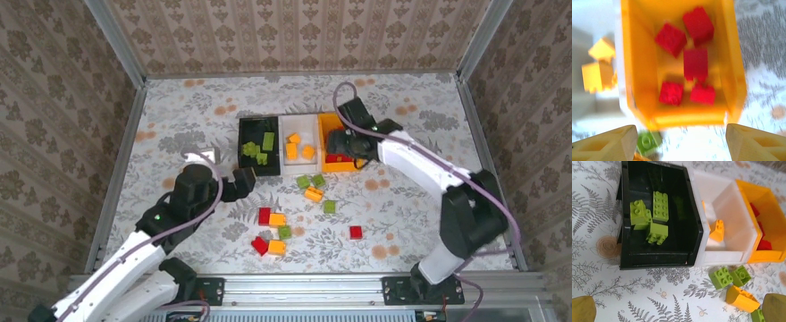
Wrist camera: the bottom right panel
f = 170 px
The camera sees the black bin at (654,264) at a depth of 25.5 cm.
To grasp the white bin at (726,255), the jaws have to slide right.
The forward offset of the white bin at (726,255) from the gripper's fingertips along the approach axis is 19.8 cm.
Measured left/right from the fingertips, the black bin at (654,264) sits 3.4 cm to the left.
